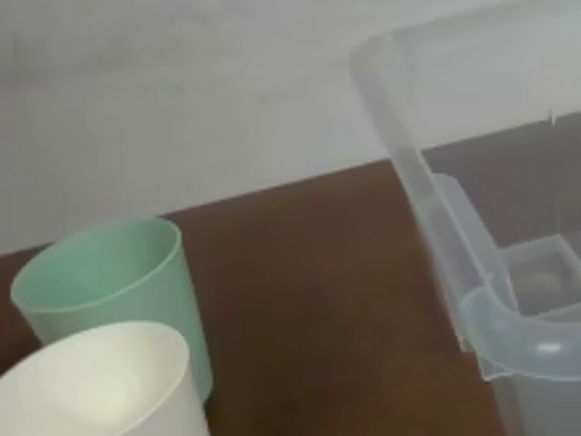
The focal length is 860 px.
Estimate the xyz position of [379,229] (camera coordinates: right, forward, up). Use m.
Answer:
(0.057, 0.532, -0.008)

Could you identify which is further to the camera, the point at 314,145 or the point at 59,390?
the point at 314,145

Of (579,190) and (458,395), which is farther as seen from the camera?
(579,190)

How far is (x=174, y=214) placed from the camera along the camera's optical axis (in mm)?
631

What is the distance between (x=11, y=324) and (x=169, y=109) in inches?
6.79

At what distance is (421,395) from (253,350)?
0.10m

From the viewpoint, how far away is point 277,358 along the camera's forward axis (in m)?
0.44

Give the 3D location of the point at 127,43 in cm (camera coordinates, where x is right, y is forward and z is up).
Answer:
(-10.2, 58.5, 11.3)

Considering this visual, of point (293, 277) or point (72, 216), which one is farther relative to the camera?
point (72, 216)

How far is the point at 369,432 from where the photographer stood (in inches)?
14.67

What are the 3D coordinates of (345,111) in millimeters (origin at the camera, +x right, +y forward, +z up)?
(41, 611, 75)

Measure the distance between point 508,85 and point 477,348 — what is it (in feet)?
0.85

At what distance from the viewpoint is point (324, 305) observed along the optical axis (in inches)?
18.57

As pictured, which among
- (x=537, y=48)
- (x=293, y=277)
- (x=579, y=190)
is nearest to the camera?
(x=537, y=48)

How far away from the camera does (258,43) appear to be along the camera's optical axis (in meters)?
0.59

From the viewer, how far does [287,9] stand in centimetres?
58.2

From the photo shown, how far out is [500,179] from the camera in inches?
17.30

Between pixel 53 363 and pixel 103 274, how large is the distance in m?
0.10

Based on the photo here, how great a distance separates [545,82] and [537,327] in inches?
10.37

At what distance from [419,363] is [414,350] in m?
0.01

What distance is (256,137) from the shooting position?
24.23 inches

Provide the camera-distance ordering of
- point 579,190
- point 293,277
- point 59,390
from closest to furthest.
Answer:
point 59,390 → point 579,190 → point 293,277

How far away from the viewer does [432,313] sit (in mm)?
436
